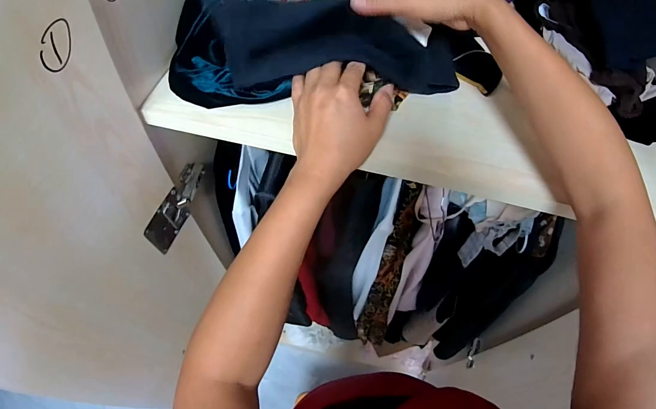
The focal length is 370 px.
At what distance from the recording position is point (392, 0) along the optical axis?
0.32 m

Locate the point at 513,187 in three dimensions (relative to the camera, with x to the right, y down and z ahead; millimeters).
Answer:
(199, -16, 360)

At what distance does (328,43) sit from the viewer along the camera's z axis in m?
0.37

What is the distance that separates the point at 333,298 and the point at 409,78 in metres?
0.69

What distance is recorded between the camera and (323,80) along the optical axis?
359 millimetres

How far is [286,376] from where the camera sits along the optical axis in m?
1.70

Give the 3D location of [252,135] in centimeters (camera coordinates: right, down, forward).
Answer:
(-8.7, -7.8, 41.2)

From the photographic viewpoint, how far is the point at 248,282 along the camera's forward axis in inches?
12.62

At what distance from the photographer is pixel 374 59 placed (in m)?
0.38

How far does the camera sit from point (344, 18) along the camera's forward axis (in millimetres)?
353

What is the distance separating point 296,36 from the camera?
36.2 centimetres

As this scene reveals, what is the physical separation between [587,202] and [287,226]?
10.80 inches

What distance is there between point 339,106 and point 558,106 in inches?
7.99

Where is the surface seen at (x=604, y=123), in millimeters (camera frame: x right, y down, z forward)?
(233, -65, 241)

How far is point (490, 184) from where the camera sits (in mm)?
363

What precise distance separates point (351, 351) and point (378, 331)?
74.5cm
